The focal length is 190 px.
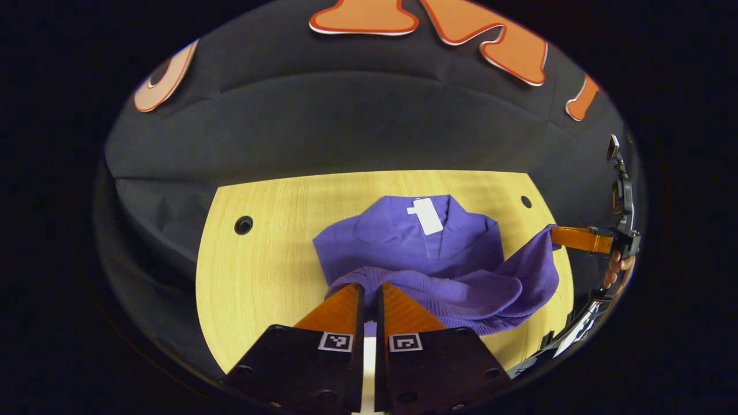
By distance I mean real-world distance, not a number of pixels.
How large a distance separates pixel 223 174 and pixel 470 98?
0.660 meters

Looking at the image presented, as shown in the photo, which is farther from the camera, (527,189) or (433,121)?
(527,189)

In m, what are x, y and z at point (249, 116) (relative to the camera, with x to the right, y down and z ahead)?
(-0.232, -0.207, 0.255)

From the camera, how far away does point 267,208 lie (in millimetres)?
450

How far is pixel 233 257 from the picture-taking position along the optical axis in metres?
0.362

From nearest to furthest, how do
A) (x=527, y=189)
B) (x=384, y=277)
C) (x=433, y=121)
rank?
1. (x=384, y=277)
2. (x=433, y=121)
3. (x=527, y=189)

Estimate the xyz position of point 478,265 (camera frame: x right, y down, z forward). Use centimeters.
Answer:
(26.1, 14.8, 36.9)

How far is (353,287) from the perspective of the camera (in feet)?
0.427

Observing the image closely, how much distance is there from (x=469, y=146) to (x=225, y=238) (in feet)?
2.370

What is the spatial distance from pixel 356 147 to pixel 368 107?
0.130m

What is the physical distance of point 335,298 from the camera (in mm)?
114

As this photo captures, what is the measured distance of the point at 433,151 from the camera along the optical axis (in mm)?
440

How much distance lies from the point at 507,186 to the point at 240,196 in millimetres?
915

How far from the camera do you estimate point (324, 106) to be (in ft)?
0.905

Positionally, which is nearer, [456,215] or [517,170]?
[456,215]

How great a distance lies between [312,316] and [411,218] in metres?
0.380

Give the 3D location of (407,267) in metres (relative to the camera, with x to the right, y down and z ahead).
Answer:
(0.080, 0.136, 0.370)

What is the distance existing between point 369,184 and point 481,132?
1.123 ft

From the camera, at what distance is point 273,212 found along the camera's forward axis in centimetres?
44.3

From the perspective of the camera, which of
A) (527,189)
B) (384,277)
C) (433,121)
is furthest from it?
(527,189)

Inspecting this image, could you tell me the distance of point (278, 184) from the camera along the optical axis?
49.6 cm

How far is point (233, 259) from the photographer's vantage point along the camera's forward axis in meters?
0.358

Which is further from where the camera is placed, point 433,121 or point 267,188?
point 267,188
